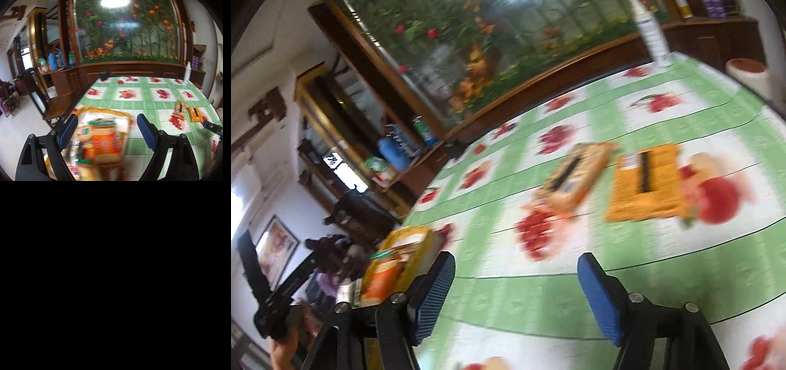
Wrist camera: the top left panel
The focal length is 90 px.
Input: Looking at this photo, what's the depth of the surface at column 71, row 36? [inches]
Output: 43.8 in
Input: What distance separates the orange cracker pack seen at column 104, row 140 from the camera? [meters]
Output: 0.182 m
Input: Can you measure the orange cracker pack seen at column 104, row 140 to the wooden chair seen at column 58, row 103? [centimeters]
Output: 93.0 cm
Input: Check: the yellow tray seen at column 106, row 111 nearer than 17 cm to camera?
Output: No
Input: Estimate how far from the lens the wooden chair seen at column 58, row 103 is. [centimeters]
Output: 91.1 cm
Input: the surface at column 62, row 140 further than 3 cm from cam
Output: Yes
